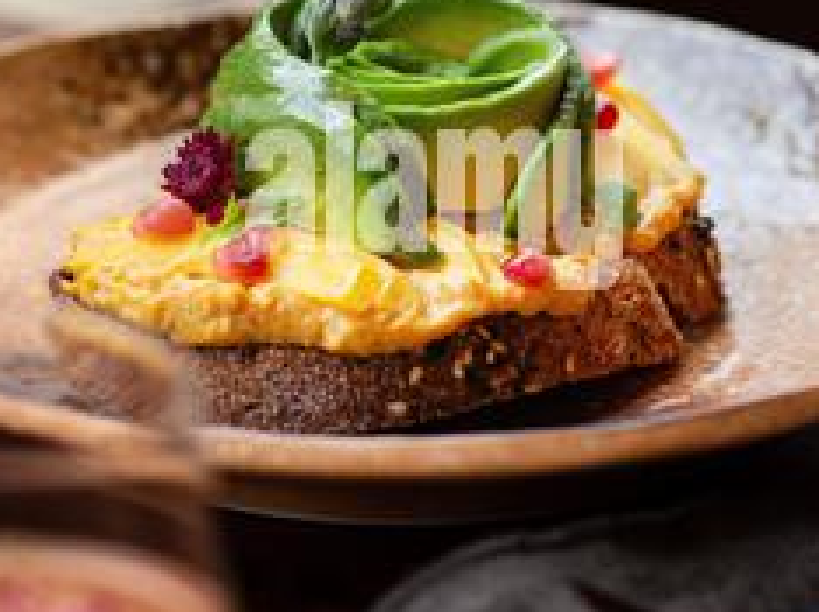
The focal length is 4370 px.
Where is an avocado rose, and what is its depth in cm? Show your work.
Pixel: (397, 96)
Edges: (208, 127), (579, 61)
Size in pixels = √((579 − 208)² + (127 − 61)²) = 377 px
Physical size ≈ 7.8 cm
Distance from the camera = focal length × physical size ÷ size in pixels = 4370 × 7.8 ÷ 377 = 90.4 cm
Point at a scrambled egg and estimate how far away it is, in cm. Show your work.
Pixel: (365, 281)
Edges: (71, 295), (694, 204)
Size in pixels = √((694 − 71)² + (295 − 204)²) = 630 px
Physical size ≈ 12.6 cm
Distance from the camera = focal length × physical size ÷ size in pixels = 4370 × 12.6 ÷ 630 = 87.4 cm
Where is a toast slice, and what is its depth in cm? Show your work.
Pixel: (460, 358)
Edges: (82, 393), (719, 302)
Size in pixels = √((719 − 82)² + (393 − 302)²) = 643 px
Physical size ≈ 13.0 cm
Distance from the camera = focal length × physical size ÷ size in pixels = 4370 × 13.0 ÷ 643 = 88.4 cm
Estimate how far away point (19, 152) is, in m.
0.984
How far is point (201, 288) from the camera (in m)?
0.873
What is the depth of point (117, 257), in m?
0.893
